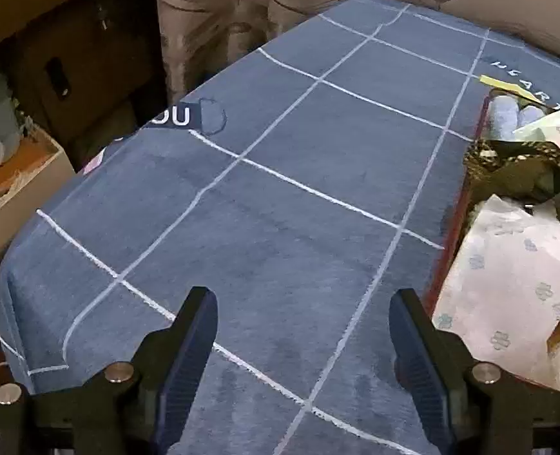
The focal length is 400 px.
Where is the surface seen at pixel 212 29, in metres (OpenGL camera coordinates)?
(-0.128, 0.357, -0.651)

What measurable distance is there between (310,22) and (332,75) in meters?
0.108

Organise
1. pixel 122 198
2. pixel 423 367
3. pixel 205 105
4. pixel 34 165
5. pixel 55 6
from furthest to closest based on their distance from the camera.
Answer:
pixel 34 165
pixel 55 6
pixel 205 105
pixel 122 198
pixel 423 367

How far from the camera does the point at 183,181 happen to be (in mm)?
261

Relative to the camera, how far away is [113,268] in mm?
216

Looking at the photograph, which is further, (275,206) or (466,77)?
(466,77)

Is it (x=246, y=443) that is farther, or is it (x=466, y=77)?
(x=466, y=77)

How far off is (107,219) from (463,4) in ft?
1.679

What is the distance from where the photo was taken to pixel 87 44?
64.2cm

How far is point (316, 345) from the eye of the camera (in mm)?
191

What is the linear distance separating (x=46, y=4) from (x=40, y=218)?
49.9 cm

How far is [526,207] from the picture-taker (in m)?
0.173

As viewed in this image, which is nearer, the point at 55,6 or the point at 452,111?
the point at 452,111

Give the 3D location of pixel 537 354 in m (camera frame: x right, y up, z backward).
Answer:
(0.113, -0.060, -0.143)

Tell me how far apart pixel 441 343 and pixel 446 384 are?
15 millimetres

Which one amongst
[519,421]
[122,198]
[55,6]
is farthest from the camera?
[55,6]

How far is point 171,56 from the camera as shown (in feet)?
2.093

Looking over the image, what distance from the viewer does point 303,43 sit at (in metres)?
0.377

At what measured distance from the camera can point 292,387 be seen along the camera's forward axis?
176 mm

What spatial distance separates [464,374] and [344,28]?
42.8 centimetres

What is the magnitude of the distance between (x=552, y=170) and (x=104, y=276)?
249 millimetres

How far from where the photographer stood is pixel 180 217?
0.794 feet

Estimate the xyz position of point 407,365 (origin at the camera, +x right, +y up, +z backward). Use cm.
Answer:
(3.3, -3.7, -9.7)
